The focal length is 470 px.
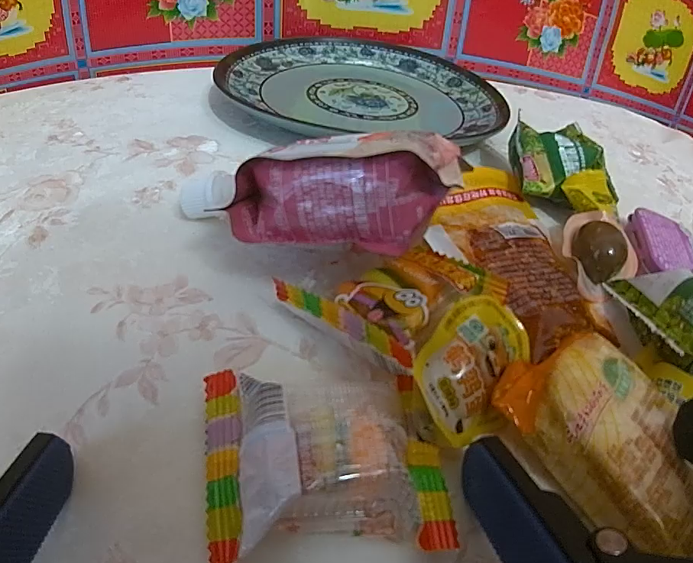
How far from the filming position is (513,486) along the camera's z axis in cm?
8.7

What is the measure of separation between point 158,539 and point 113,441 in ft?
0.100

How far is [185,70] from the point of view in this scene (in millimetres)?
294

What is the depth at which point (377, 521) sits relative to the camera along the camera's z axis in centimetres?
10.1

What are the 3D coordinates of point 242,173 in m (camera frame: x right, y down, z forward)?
(-0.029, -0.031, 0.127)

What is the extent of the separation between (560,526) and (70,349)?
13.8cm

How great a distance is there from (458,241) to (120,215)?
13.4 centimetres

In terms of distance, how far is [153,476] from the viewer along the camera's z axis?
10.3cm

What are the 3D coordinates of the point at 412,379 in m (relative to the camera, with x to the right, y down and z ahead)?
(0.017, 0.024, 0.115)

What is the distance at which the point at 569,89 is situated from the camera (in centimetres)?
38.0

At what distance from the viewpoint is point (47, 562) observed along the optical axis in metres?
0.080

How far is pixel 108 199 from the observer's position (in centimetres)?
17.9

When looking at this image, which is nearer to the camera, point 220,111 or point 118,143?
point 118,143

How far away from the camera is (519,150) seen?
0.209 m

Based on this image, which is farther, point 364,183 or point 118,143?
point 118,143

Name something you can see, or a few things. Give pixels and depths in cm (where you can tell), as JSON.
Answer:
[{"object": "clear candy packet", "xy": [325, 464]}, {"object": "blue-patterned plate", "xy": [255, 78], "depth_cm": 27.2}, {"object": "pink spouted pouch", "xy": [331, 202], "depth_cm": 12.3}, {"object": "yellow jelly cup", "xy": [469, 364], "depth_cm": 11.7}]

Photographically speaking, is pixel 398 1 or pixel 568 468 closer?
pixel 568 468

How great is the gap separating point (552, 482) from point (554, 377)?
0.029 metres
